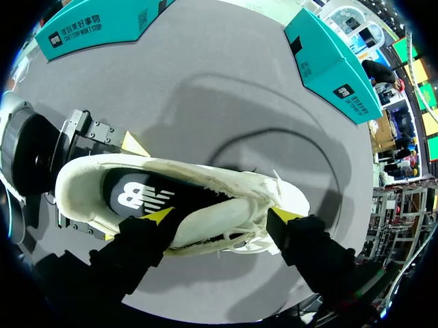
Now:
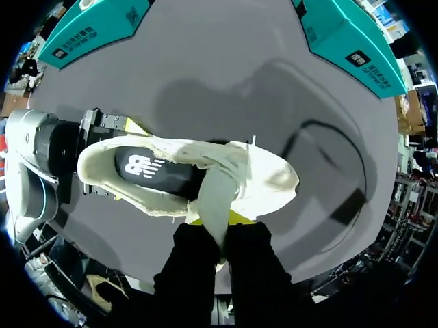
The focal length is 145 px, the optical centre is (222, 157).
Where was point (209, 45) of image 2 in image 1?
[217, 68]
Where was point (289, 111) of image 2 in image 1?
[289, 140]
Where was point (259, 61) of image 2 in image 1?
[263, 91]
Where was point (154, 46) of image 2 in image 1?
[158, 57]
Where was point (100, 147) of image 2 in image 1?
[93, 165]
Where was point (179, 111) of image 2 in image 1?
[185, 134]
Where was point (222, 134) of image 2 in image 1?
[231, 163]
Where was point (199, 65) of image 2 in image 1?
[207, 86]
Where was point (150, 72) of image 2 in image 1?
[152, 85]
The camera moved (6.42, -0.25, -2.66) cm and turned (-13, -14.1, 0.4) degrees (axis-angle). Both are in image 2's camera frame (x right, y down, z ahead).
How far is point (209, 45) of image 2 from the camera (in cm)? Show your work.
Match in image 1: (217, 68)
Lens distortion: too large to triangulate
Estimated depth ≈ 20.7 cm
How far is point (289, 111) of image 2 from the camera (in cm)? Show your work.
Match in image 1: (289, 140)
Lens distortion: too large to triangulate
Estimated depth ≈ 22.5 cm
